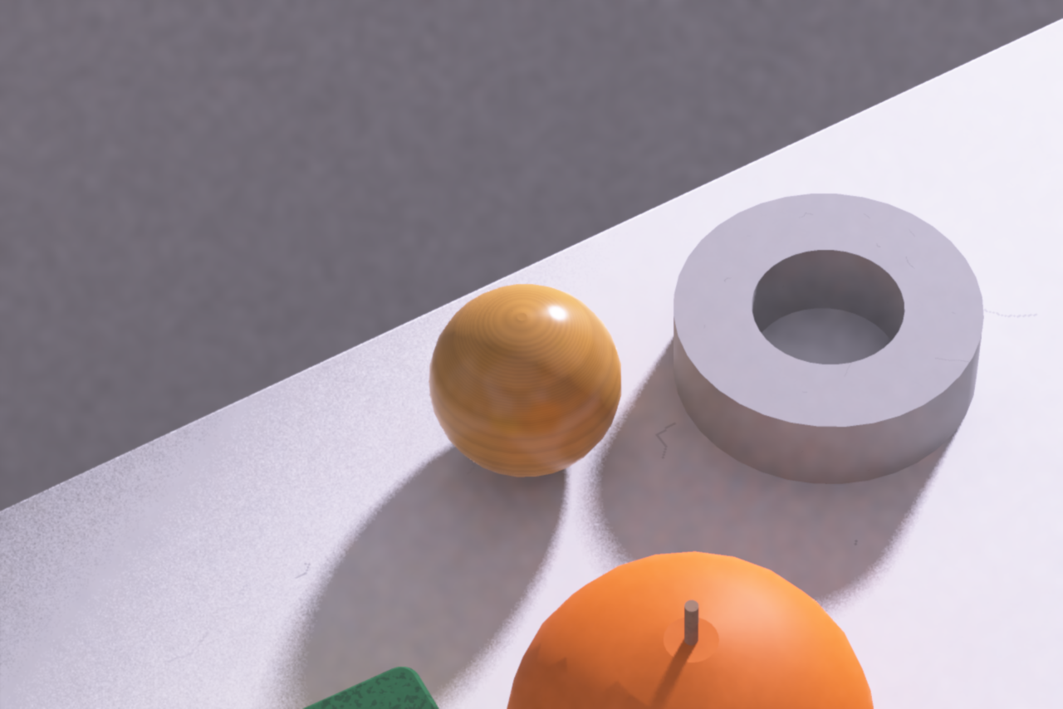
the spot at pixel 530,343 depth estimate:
24.2 inches.
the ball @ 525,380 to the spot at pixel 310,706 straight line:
3.4 inches.
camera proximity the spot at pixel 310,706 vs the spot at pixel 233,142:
The spot at pixel 310,706.
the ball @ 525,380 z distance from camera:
24.2 inches.
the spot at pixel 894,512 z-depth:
24.9 inches.
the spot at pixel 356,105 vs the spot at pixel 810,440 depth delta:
17.9 inches.
